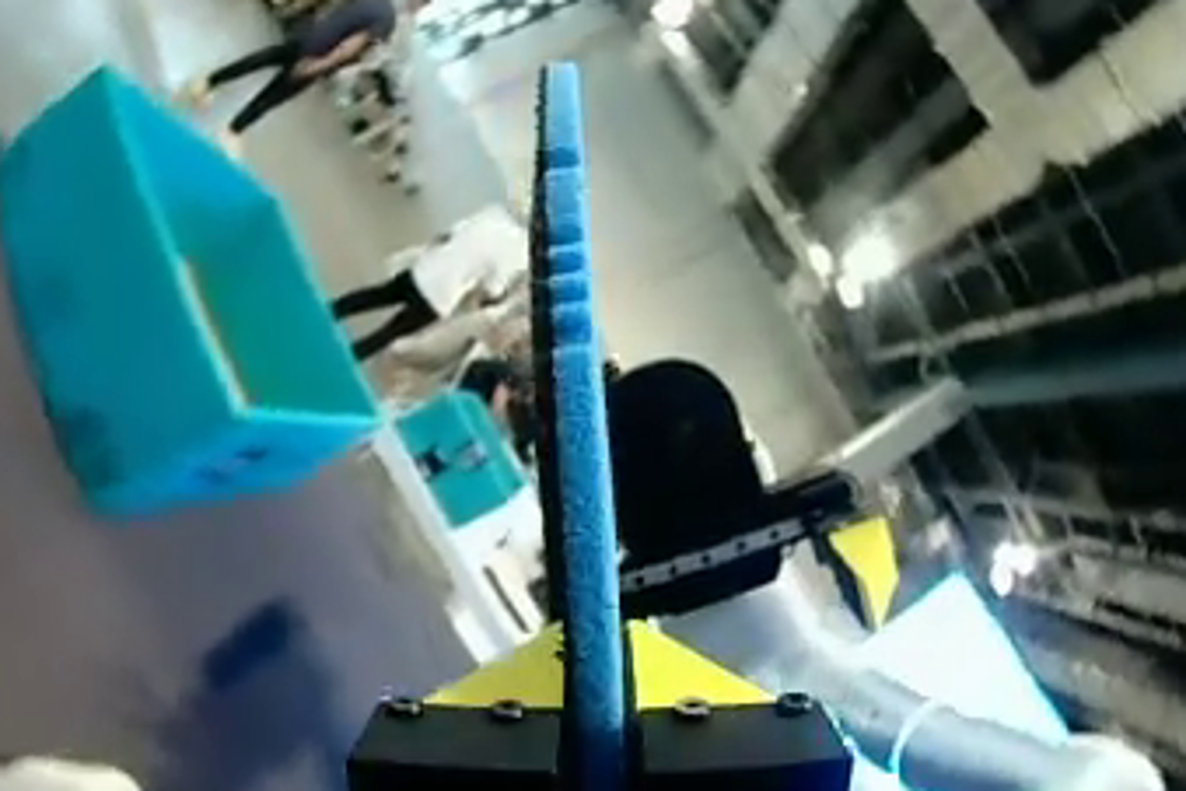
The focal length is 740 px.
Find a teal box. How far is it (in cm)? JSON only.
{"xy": [460, 446], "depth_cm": 161.1}
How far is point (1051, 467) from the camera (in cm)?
580.6
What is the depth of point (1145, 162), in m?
3.702
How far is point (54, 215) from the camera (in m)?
0.411
